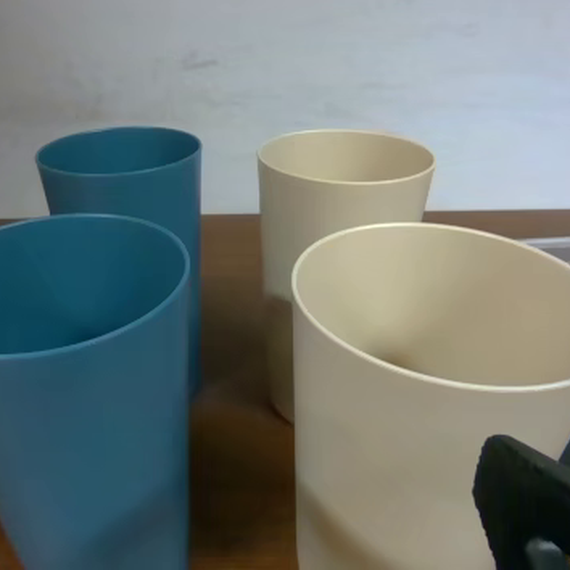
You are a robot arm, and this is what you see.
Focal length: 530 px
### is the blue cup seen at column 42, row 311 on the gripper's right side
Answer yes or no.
no

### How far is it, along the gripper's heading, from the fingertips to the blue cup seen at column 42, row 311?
Roughly 11.1 centimeters.

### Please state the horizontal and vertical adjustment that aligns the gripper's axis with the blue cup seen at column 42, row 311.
7.5 centimeters to the left and 3.0 centimeters down.

